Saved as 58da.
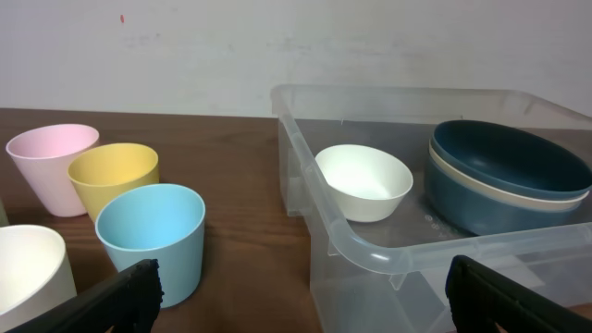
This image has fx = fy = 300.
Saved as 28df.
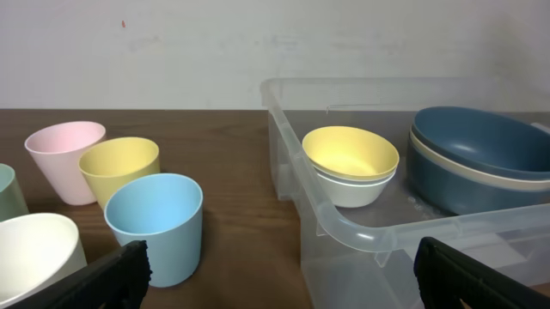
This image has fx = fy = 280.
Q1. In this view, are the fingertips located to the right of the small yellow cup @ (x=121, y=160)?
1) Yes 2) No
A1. 1)

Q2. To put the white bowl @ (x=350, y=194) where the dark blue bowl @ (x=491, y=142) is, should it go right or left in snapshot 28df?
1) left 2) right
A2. 2)

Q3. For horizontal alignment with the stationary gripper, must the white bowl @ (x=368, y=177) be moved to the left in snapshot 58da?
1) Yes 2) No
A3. 1)

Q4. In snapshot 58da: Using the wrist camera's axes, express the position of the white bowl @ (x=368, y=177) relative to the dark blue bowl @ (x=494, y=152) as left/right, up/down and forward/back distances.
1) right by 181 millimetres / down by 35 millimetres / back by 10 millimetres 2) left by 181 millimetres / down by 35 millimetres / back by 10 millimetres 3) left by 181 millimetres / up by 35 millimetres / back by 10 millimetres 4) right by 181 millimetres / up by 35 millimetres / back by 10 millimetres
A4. 2)

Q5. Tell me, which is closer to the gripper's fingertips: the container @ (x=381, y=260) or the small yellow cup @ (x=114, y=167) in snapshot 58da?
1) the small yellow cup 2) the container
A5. 2)

